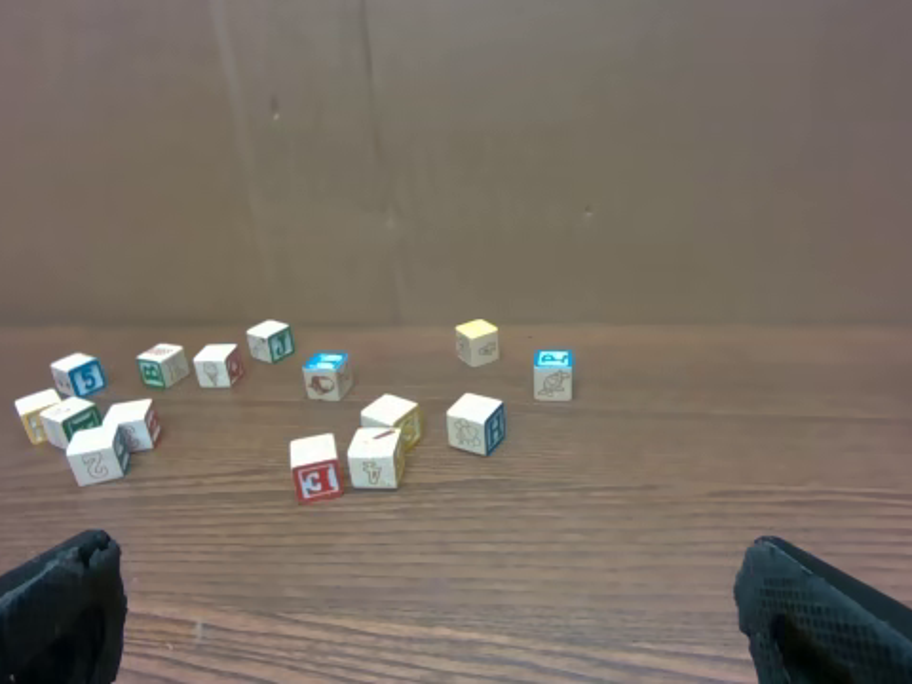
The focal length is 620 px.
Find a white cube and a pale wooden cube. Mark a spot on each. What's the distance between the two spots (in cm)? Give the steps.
White cube: at (477, 411), depth ≈ 43.3 cm
Pale wooden cube: at (377, 453), depth ≈ 39.7 cm
Gap in the image plane ≈ 7.0 cm
Depth gap = 43.3 - 39.7 = 3.6 cm
Straight-line distance = √(gap in the image plane² + depth gap²) = √(7.0² + 3.6²) = 7.9 cm
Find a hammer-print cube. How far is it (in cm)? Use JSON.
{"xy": [80, 380], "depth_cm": 54.4}
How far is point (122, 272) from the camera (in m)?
0.69
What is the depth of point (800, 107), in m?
0.49
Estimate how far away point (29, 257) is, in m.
0.71
